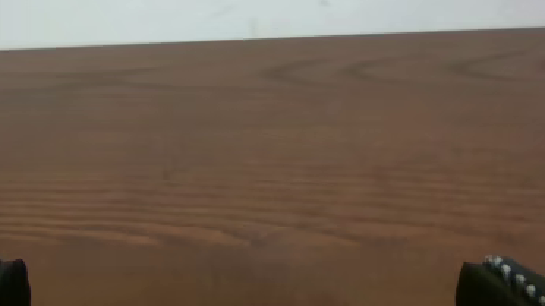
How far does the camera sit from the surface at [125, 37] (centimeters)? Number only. 61.4
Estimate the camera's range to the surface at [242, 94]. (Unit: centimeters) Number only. 49.4
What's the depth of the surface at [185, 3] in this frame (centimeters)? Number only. 58.5
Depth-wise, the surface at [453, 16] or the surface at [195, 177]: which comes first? surface at [195, 177]
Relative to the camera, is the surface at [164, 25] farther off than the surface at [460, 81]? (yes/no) yes
